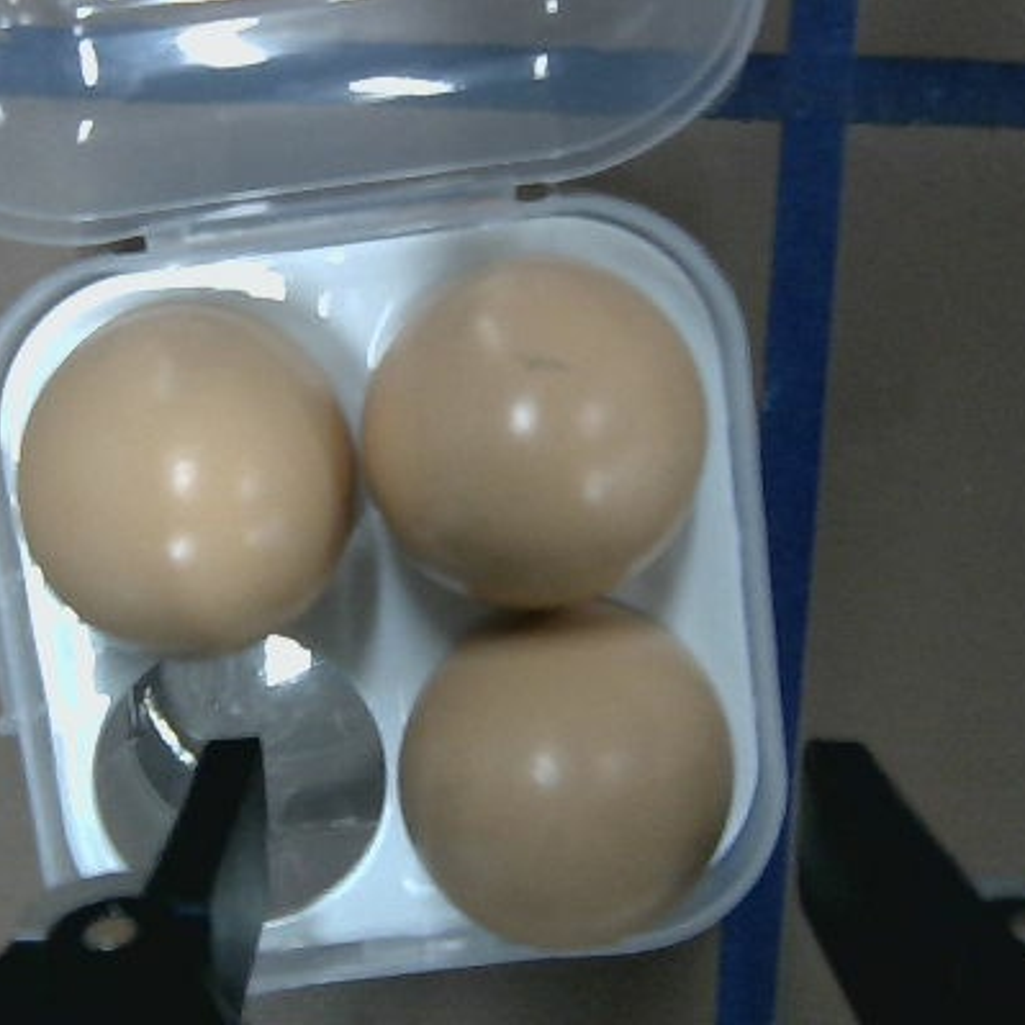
Input: From the camera's view, which of the two is not the leftmost: the brown egg seen at (186,461) or the tan egg seen at (569,743)?
A. the tan egg B. the brown egg
Output: A.
Input: To make the centring error on the brown egg seen at (186,461) worse, should the camera be rotated left or right?
A. right B. left
Output: A.
Input: If the photo were a map with north at the top, would the brown egg seen at (186,461) be north of the tan egg seen at (569,743)?
A. yes B. no
Output: A.
